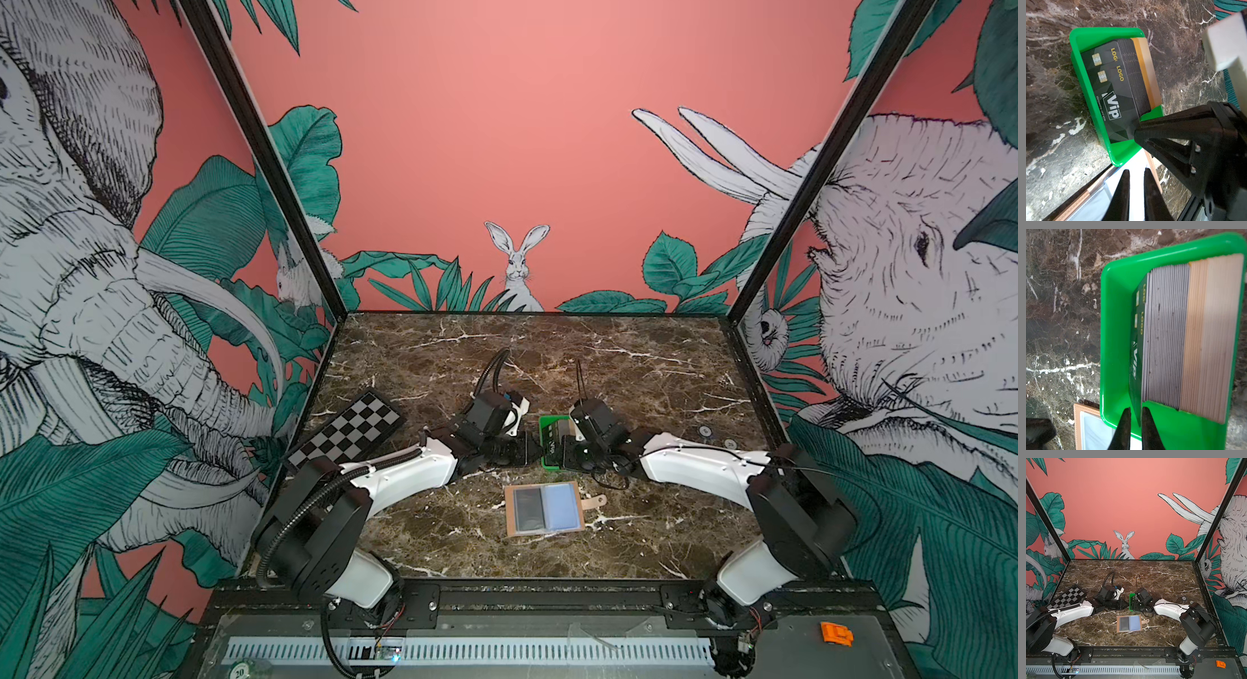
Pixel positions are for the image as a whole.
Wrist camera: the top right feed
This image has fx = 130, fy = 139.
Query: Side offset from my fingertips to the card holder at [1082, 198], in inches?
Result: left 2.3 in
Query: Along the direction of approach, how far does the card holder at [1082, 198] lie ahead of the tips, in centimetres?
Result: roughly 2.3 cm
